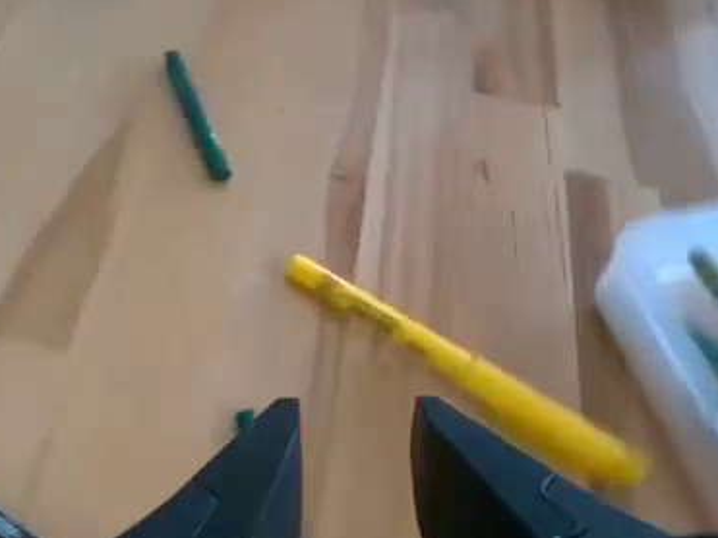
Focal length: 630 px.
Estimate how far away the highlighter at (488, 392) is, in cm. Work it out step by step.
True span ≈ 13.7 cm
Edges: (288, 275), (640, 482)
Span in the image = √((640 - 288)² + (482 - 275)²) = 408 px
Distance = focal length × true span / span in the image = 630 × 13.7 / 408 = 21.2 cm
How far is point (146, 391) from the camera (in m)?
0.21
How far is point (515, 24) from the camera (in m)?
0.33
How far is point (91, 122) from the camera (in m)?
0.26
